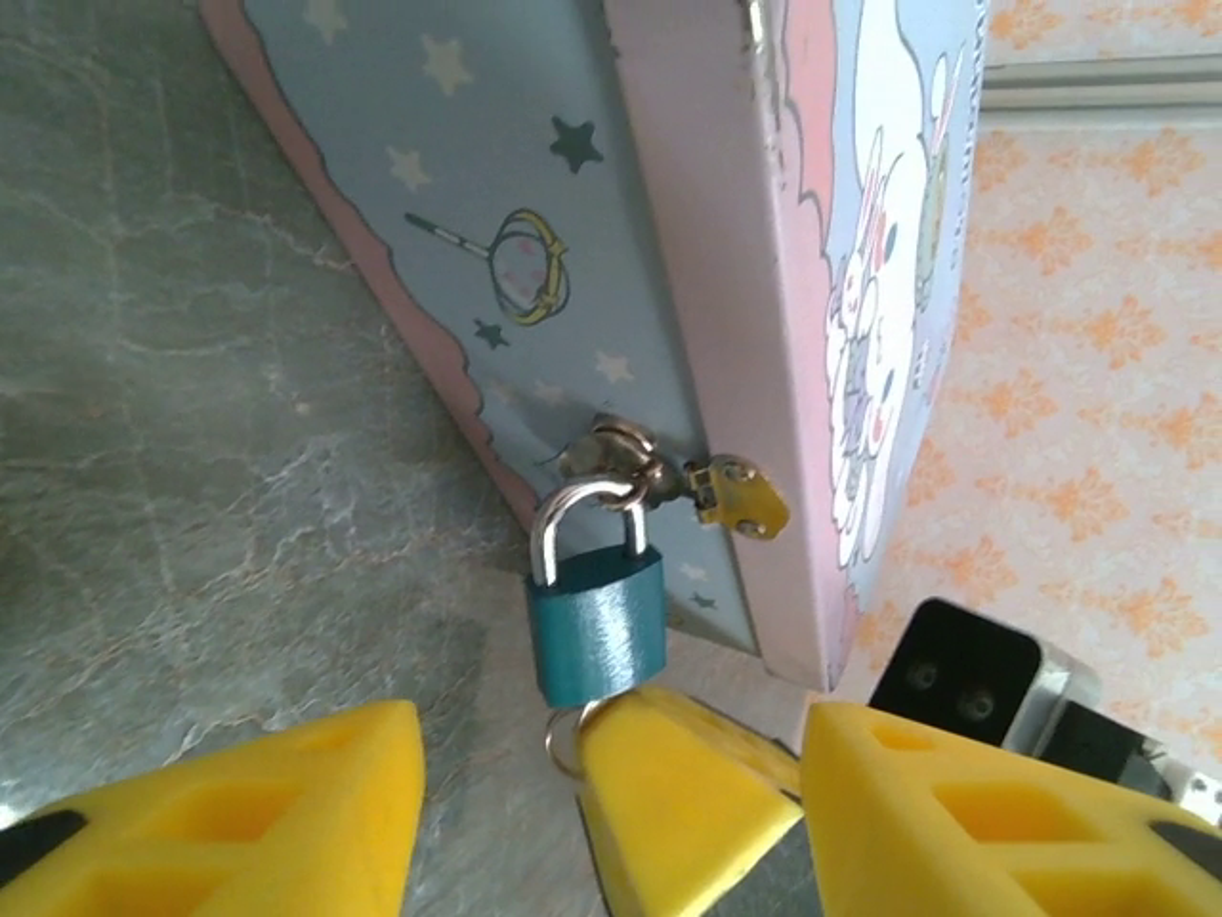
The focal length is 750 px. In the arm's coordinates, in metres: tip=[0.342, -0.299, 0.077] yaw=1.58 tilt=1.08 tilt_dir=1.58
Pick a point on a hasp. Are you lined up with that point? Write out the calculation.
Hasp: pixel (615, 453)
Spot straight below the gripper: (268, 600)
Offset right in the picture: about 0.037 m
Offset up in the picture: about 0.019 m
Picture right, in the arm's axes = (cos(yaw), sin(yaw)) = (cos(1.58), sin(1.58)) = (-0.009, 1.000)
Picture up, in the arm's axes = (-sin(yaw), cos(yaw)) = (-1.000, -0.009)
Move = offset right * picture right + offset up * picture up = 0.037 * (-0.009, 1.000) + 0.019 * (-1.000, -0.009) = (-0.019, 0.037) m
New position = tip + move = (0.342, -0.299) + (-0.019, 0.037) = (0.323, -0.262) m
Length of the move = sqrt((-0.019)^2 + 0.037^2) = 0.042 m
Lined up (within 0.02 m)? 0.042 >= 0.02, so no
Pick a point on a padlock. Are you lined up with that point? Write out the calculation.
Padlock: pixel (596, 621)
Spot straight below the gripper: (268, 600)
Offset right in the picture: about 0.028 m
Offset up in the picture: about -0.008 m
Picture right, in the arm's axes = (cos(yaw), sin(yaw)) = (cos(1.58), sin(1.58)) = (-0.009, 1.000)
Picture up, in the arm's axes = (-sin(yaw), cos(yaw)) = (-1.000, -0.009)
Move = offset right * picture right + offset up * picture up = 0.028 * (-0.009, 1.000) + (-0.008) * (-1.000, -0.009) = (0.008, 0.028) m
New position = tip + move = (0.342, -0.299) + (0.008, 0.028) = (0.350, -0.271) m
Length of the move = sqrt(0.008^2 + 0.028^2) = 0.029 m
Lined up (within 0.02 m)? 0.029 >= 0.02, so no
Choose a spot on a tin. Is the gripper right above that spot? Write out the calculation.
Tin: pixel (554, 211)
Spot straight below the gripper: (268, 600)
Offset right in the picture: about 0.020 m
Offset up in the picture: about 0.060 m
Picture right, in the arm's axes = (cos(yaw), sin(yaw)) = (cos(1.58), sin(1.58)) = (-0.009, 1.000)
Picture up, in the arm's axes = (-sin(yaw), cos(yaw)) = (-1.000, -0.009)
Move = offset right * picture right + offset up * picture up = 0.020 * (-0.009, 1.000) + 0.060 * (-1.000, -0.009) = (-0.060, 0.019) m
New position = tip + move = (0.342, -0.299) + (-0.060, 0.019) = (0.282, -0.280) m
Length of the move = sqrt((-0.060)^2 + 0.019^2) = 0.063 m
Lined up (within 0.02 m)? 0.063 >= 0.02, so no
